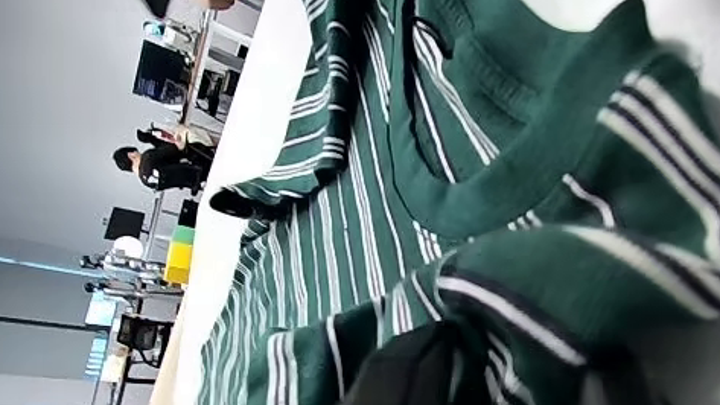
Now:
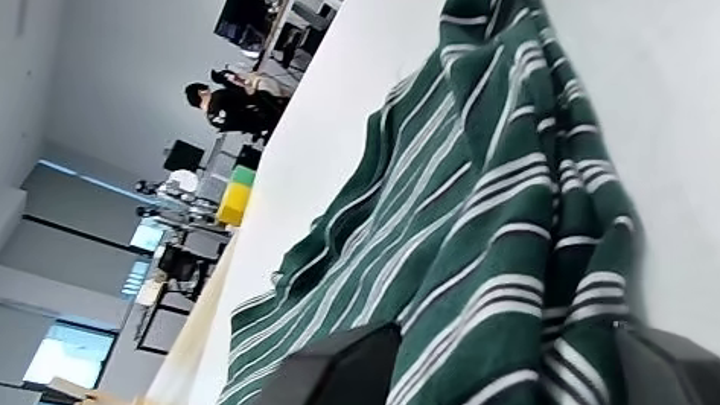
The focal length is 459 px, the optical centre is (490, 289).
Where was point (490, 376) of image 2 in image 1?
moved
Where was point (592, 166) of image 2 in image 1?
moved
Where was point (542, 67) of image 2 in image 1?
moved
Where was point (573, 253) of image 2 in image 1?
moved
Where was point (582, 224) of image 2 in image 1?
moved
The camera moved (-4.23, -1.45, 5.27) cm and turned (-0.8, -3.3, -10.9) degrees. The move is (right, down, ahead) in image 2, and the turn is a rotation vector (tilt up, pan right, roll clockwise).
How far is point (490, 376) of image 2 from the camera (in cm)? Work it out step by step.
Same point in image 1: it moved, so can't triangulate
Depth by eye ~ 9.5 cm
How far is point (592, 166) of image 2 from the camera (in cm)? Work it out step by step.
Same point in image 1: it moved, so can't triangulate
Depth by eye ~ 13.0 cm
